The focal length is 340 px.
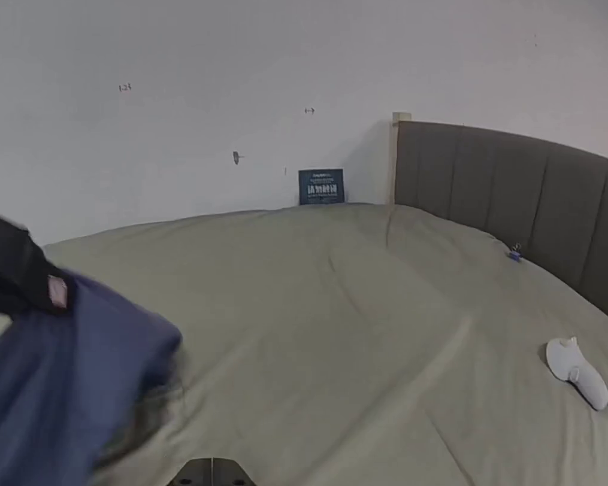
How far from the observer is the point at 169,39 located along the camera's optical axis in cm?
94.3

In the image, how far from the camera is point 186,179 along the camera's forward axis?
1096 mm

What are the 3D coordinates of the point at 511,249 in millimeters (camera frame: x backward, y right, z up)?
(-757, 510, 8)

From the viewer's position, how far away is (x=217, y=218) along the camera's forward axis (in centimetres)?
102.1

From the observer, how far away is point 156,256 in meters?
0.72

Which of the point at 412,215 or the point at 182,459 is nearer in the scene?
the point at 182,459

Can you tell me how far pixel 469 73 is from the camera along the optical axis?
53.94 inches

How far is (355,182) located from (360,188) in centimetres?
3.5

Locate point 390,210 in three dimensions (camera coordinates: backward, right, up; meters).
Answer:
(-1.139, 0.292, 0.114)

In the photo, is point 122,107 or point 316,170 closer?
point 122,107

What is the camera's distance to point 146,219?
3.539ft

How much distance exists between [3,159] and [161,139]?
0.56 metres

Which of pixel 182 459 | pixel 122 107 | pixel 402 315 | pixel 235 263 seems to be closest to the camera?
pixel 182 459

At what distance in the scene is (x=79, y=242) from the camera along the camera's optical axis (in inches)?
33.76

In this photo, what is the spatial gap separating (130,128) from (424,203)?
97.5 centimetres

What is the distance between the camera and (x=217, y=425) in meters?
0.30

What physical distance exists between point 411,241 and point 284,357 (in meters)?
0.53

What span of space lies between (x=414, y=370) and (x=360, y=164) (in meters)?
1.02

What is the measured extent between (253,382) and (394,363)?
182 mm

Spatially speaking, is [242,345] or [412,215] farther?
[412,215]

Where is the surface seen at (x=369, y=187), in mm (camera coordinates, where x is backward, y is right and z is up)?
(-1355, 264, 222)

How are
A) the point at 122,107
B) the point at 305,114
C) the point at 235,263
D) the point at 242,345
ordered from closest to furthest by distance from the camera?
1. the point at 242,345
2. the point at 235,263
3. the point at 122,107
4. the point at 305,114

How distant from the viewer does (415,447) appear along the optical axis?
0.958ft
